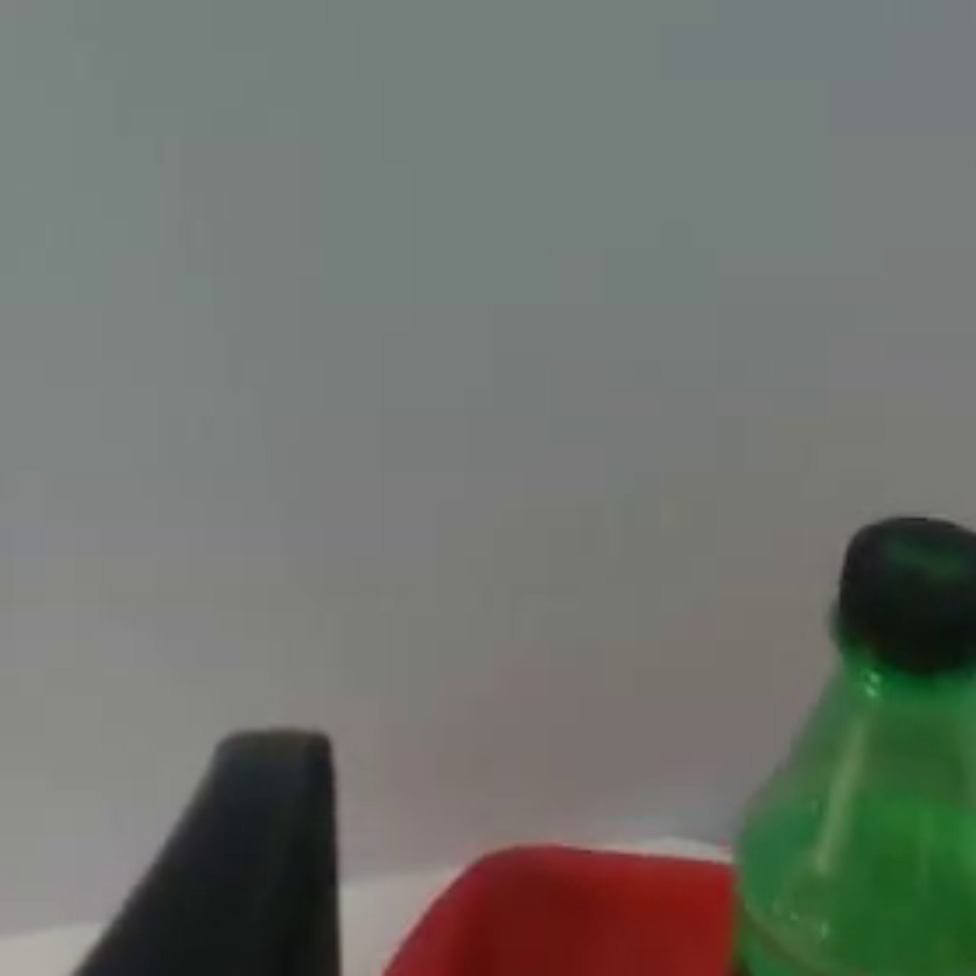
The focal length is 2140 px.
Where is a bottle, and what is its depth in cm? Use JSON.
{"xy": [890, 946], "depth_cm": 40.9}
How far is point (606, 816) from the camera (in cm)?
65.7
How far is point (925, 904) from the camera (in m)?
0.409
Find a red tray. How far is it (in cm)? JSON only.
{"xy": [564, 967], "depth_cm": 61.6}
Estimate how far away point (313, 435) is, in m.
0.567
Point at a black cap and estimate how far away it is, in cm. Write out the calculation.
Position in the image: (921, 582)
Opposite edges: (920, 519), (920, 673)
Apparent size = 673 − 519 = 154 px
Actual size ≈ 2.9 cm
Distance from the camera = focal length × actual size ÷ apparent size = 2140 × 2.9 ÷ 154 = 40.3 cm
